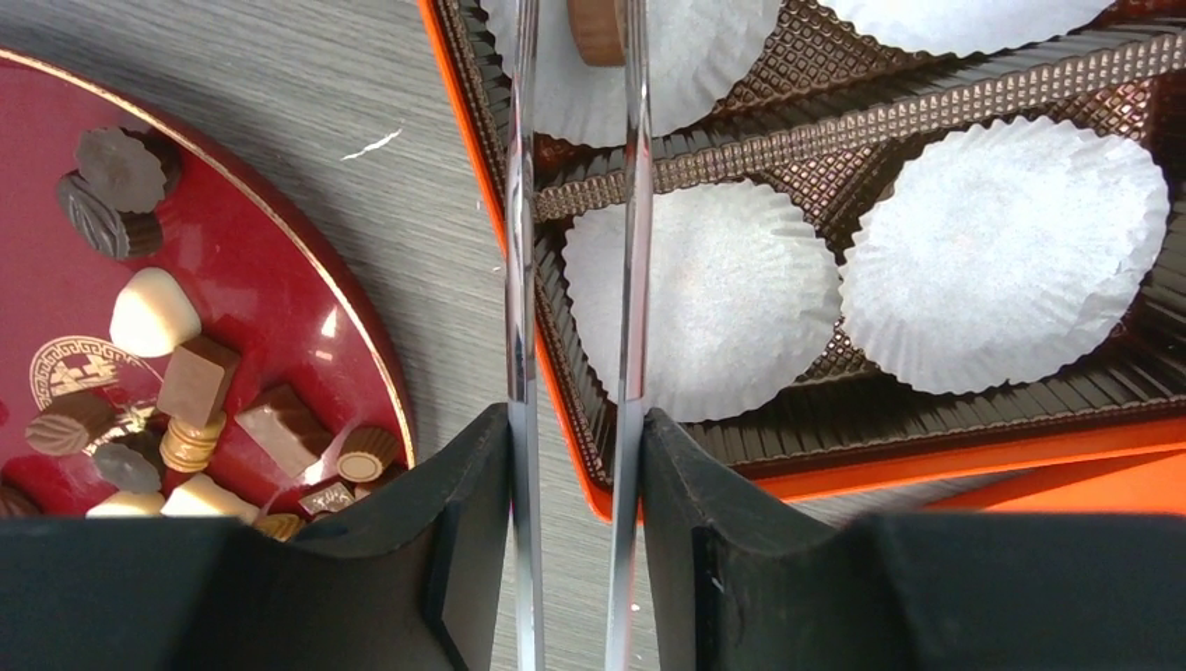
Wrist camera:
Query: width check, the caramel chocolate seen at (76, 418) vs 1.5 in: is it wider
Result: No
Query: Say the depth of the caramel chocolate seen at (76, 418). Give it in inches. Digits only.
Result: 10.2
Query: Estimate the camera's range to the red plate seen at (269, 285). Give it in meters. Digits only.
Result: 0.238
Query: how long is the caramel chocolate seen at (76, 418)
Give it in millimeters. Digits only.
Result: 36
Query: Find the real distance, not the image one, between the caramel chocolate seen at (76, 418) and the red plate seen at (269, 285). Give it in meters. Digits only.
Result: 0.113
